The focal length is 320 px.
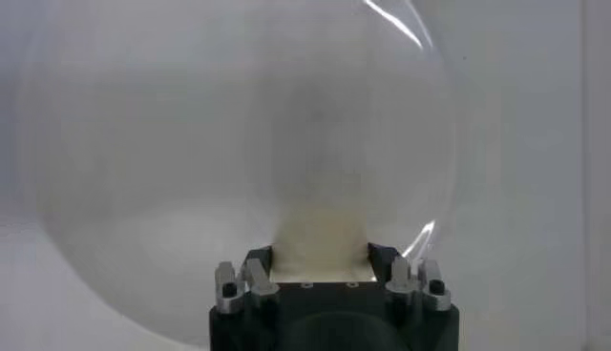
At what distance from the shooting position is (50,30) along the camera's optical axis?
19.4 cm

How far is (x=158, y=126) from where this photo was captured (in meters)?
0.224

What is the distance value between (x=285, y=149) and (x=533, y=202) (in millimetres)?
261

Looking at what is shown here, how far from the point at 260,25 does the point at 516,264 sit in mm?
329

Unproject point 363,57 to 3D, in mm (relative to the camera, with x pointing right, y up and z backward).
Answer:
(45, 101, -257)

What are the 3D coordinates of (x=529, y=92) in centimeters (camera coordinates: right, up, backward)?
(22.1, 8.9, -31.0)

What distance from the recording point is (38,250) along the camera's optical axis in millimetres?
214

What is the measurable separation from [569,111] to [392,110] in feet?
0.689

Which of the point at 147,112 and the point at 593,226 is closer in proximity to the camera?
the point at 147,112

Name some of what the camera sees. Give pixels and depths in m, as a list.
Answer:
- plate [143,143]: 0.222 m

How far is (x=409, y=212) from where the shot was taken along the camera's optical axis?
27.9cm

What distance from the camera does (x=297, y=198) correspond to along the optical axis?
0.254m

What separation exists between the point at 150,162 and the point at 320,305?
158 mm

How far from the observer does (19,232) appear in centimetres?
21.1

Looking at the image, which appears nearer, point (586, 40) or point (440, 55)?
point (440, 55)

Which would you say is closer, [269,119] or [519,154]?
[269,119]

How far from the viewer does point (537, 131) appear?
315mm

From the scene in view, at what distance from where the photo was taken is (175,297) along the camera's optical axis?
23.4 cm
